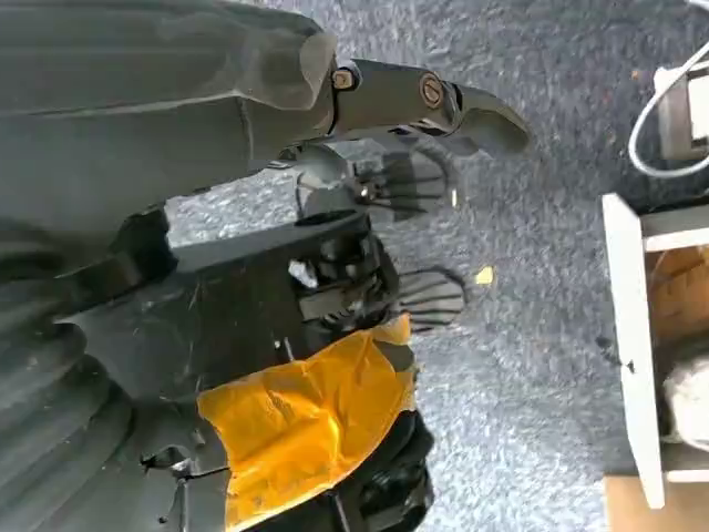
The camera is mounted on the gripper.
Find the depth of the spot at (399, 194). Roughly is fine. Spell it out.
eighty-seven centimetres

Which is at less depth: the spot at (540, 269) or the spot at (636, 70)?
the spot at (636, 70)

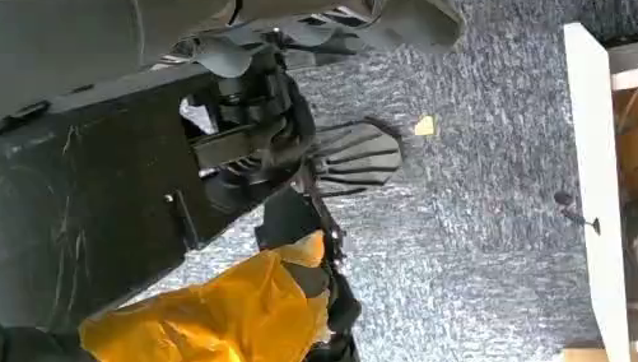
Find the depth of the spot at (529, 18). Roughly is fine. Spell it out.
seventy-nine centimetres

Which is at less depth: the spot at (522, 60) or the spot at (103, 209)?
the spot at (103, 209)

